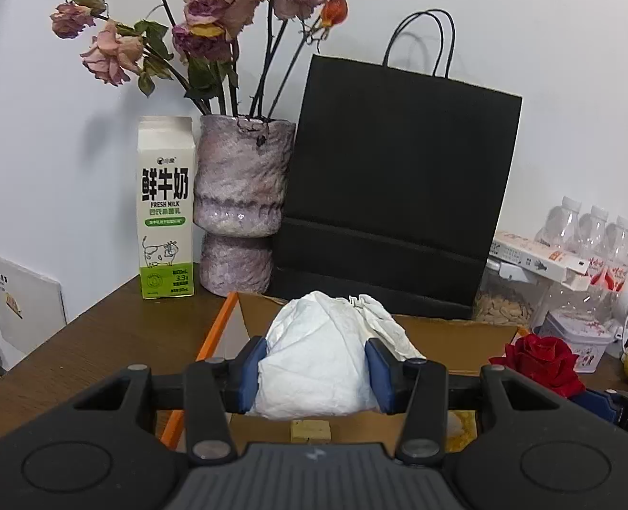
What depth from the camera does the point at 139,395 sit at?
78mm

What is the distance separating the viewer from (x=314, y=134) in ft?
1.294

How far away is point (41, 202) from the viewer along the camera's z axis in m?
0.636

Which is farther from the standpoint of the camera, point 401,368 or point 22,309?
point 22,309

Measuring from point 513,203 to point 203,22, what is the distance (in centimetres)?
47.4

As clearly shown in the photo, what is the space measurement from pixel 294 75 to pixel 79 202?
1.630 ft

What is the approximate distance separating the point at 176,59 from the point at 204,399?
1.538 feet

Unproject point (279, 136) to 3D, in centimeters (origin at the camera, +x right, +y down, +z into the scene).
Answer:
(-4.2, -14.3, 41.4)

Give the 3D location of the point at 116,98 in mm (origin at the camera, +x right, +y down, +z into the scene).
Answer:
(-359, -285, 530)

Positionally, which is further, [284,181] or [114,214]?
[114,214]

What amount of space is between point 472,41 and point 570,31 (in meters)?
0.180

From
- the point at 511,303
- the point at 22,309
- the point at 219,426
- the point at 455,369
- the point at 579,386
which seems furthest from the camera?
the point at 22,309

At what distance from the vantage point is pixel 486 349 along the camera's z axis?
1.213ft

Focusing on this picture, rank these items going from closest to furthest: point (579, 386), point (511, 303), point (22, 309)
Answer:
point (579, 386) < point (511, 303) < point (22, 309)

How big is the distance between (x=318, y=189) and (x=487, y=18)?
0.366 metres

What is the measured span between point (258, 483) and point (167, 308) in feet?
1.375

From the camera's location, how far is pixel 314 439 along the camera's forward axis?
0.854ft

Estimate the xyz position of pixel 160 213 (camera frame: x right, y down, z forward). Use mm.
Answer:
(-188, -52, 406)

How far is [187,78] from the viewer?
414mm

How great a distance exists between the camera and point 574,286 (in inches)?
13.57

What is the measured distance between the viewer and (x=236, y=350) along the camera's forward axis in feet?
1.056

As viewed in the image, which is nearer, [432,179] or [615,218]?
[432,179]

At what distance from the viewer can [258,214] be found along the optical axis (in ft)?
1.422
